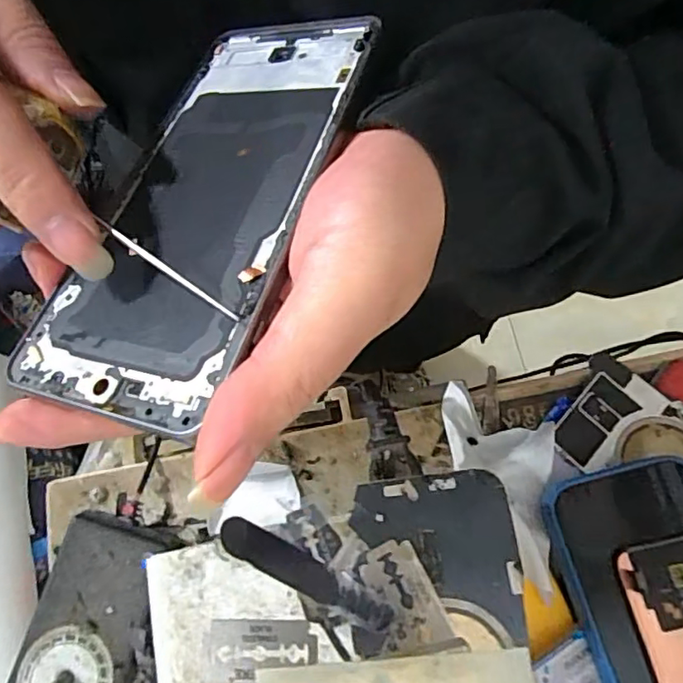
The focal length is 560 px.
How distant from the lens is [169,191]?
18.3cm

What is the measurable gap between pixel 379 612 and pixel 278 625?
0.038 m

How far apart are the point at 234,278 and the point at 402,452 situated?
13.9 centimetres

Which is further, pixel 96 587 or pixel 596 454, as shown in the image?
pixel 596 454

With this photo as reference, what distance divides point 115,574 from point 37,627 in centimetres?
3.7

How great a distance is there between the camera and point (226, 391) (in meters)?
0.135

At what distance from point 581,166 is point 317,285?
91mm

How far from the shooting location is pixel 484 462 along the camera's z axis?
0.994 feet

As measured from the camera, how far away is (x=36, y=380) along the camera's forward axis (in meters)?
0.159

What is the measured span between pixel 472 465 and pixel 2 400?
0.759 meters

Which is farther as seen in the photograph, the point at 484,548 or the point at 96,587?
the point at 96,587

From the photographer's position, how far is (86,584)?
10.29 inches

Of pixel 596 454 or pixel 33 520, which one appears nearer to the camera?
pixel 596 454

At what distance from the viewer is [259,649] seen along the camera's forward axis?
22.2 centimetres

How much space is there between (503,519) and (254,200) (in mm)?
159

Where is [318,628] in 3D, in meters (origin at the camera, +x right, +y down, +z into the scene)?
(-0.009, 0.106, 0.224)

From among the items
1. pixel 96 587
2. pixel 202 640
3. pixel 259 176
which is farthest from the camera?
pixel 96 587

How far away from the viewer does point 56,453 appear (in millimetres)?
892

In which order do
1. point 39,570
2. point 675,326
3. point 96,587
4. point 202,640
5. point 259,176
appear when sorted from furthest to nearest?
1. point 675,326
2. point 39,570
3. point 96,587
4. point 202,640
5. point 259,176

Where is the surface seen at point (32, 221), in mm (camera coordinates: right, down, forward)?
(-84, -33, 145)

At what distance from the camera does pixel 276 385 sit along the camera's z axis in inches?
5.28

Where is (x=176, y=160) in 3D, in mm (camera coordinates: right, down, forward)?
(-58, -64, 190)

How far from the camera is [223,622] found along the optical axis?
222 mm
